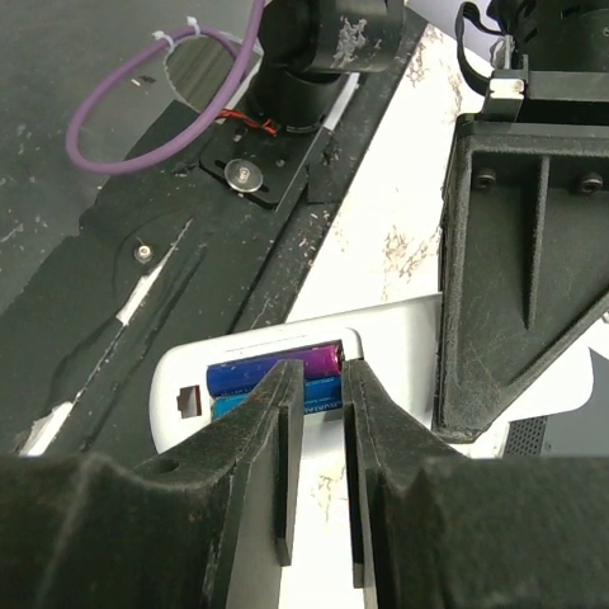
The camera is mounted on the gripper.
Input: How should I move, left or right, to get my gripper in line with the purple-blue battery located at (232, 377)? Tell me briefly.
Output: Looks like left.
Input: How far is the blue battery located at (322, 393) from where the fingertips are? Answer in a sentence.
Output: I estimate 0.6 cm.
